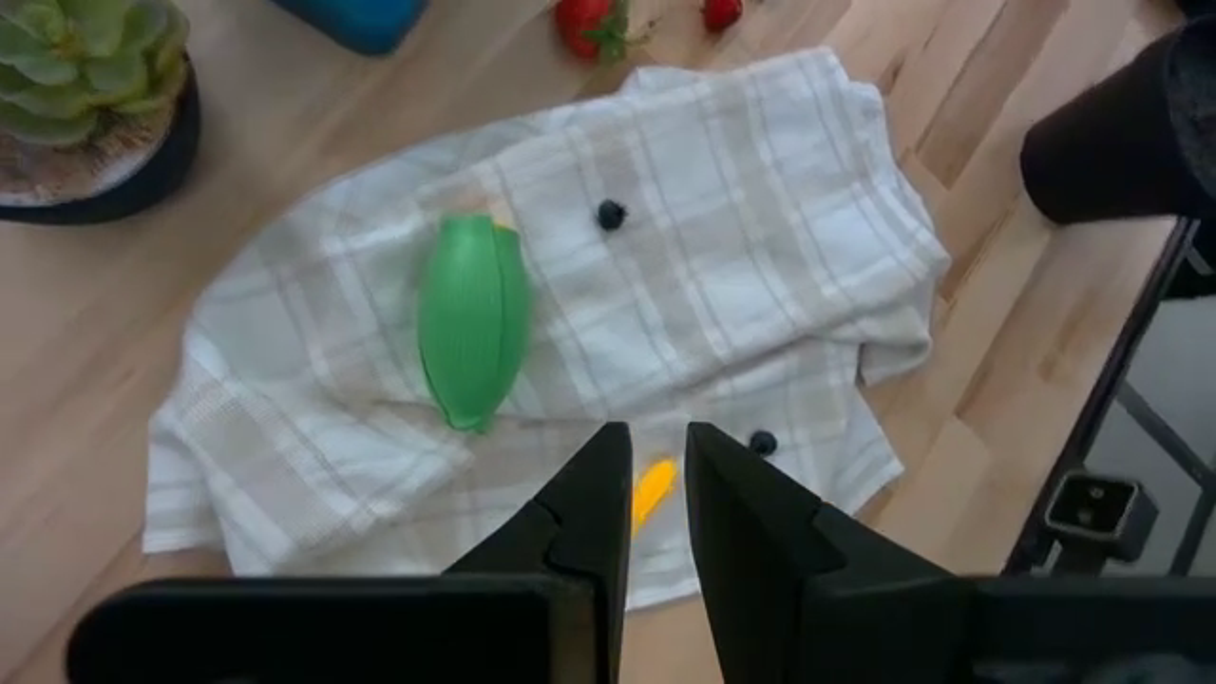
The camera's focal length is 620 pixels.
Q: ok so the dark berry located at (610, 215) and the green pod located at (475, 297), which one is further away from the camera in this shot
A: My answer is the dark berry.
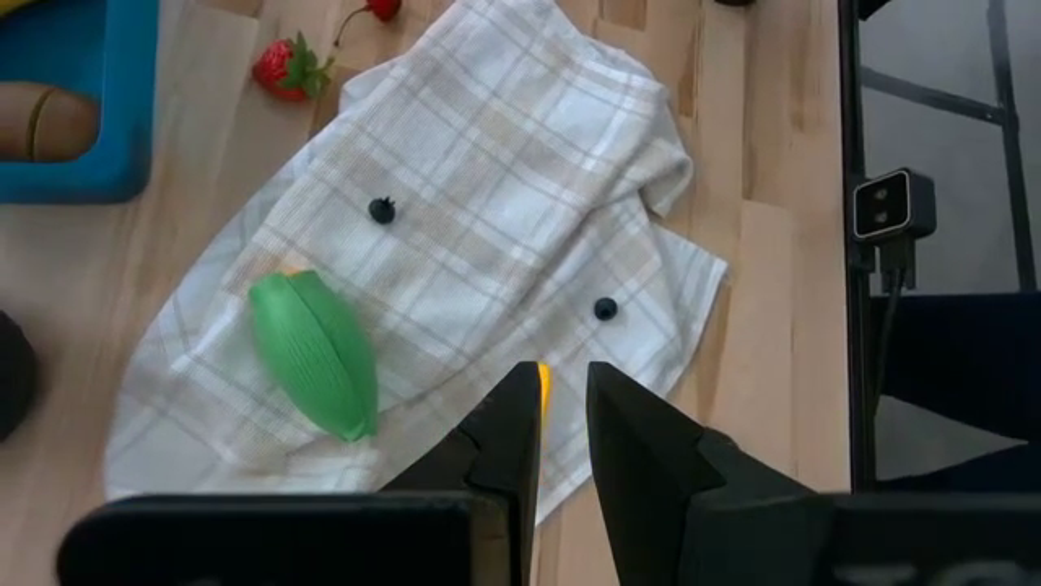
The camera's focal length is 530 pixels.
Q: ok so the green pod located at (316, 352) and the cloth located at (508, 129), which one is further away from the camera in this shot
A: My answer is the cloth.
